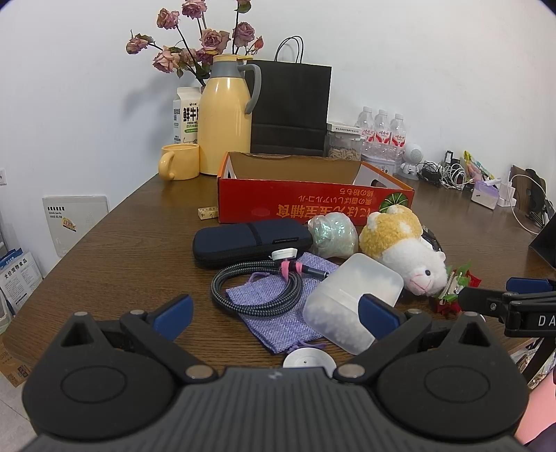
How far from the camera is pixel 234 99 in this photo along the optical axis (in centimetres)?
55.7

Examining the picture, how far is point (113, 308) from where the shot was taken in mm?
211

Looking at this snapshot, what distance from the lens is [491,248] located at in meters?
0.388

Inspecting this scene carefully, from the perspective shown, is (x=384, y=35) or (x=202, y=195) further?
(x=384, y=35)

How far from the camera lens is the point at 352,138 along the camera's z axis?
0.715 metres

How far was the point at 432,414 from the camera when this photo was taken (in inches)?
1.51

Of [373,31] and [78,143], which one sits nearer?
[373,31]

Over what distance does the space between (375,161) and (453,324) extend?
76.4cm

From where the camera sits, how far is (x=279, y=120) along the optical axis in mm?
716

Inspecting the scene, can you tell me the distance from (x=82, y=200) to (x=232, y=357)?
1.082 meters

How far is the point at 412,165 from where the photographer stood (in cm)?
85.0

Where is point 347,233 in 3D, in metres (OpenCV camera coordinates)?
(0.084, 0.001, 0.300)

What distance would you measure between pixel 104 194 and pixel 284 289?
983mm

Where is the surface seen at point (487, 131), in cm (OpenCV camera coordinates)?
(96.4, -45.8, 82.1)

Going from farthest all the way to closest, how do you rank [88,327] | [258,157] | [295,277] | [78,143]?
[78,143] → [258,157] → [295,277] → [88,327]

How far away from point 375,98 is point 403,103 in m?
0.120

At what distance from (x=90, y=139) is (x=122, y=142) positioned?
0.542 feet

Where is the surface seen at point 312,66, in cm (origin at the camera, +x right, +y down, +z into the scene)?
(10.7, -48.2, 64.2)

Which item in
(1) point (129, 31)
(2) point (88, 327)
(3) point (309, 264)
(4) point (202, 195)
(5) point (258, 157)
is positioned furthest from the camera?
(1) point (129, 31)

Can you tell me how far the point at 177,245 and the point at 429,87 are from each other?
1018 millimetres

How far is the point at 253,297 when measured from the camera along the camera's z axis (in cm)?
23.8

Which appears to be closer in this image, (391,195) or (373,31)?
(391,195)

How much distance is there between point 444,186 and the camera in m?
0.812
